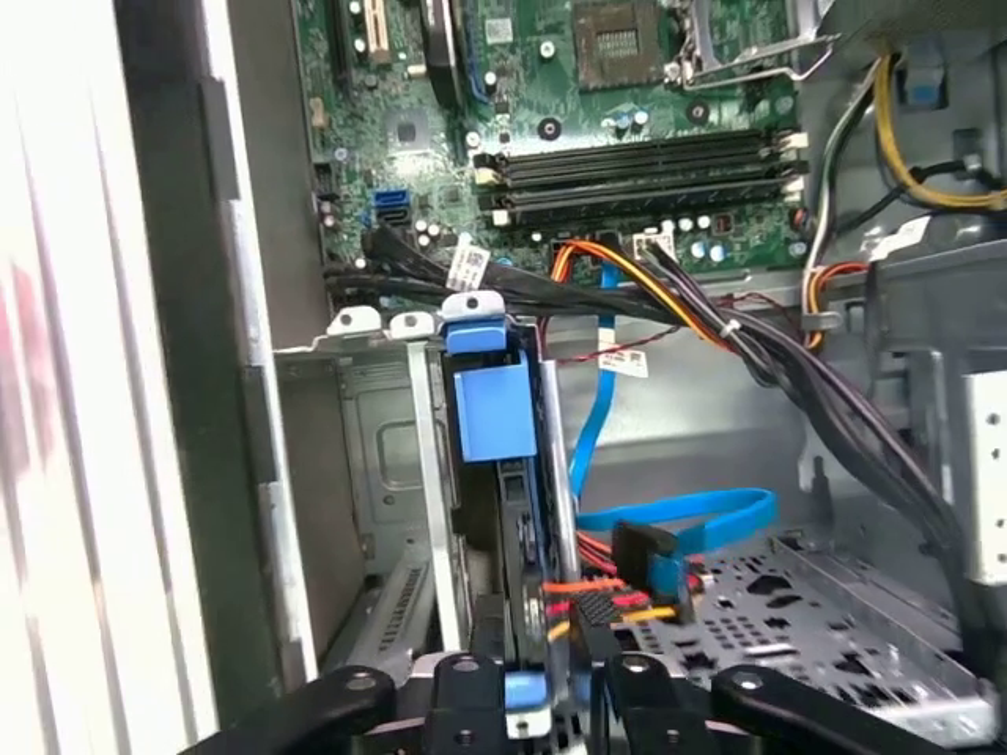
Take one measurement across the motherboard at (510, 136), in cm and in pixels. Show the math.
Actual size: about 23.9 cm
Edges: (310, 136), (803, 136)
Apparent size = 803 - 310 = 493 px
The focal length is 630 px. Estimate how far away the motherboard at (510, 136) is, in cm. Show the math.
Depth = focal length * actual size / apparent size = 630 * 23.9 / 493 = 30.5 cm
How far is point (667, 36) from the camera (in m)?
0.309
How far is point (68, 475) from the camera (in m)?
0.165
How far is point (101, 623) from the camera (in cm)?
16.8
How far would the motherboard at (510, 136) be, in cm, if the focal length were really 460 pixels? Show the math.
Depth = focal length * actual size / apparent size = 460 * 23.9 / 493 = 22.3 cm
